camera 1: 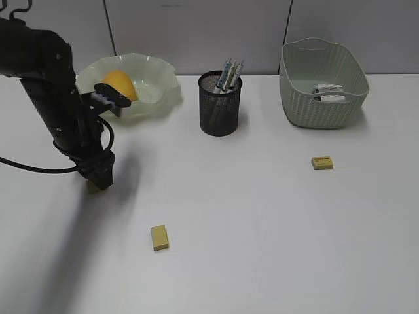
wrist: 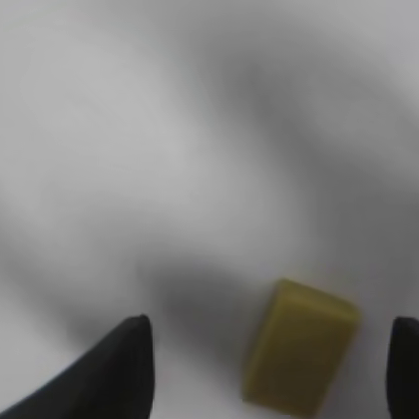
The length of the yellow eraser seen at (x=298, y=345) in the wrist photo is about 0.034 m.
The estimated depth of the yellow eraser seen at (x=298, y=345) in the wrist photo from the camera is 0.126 m.
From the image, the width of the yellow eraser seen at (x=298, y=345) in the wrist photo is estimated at 0.023 m.
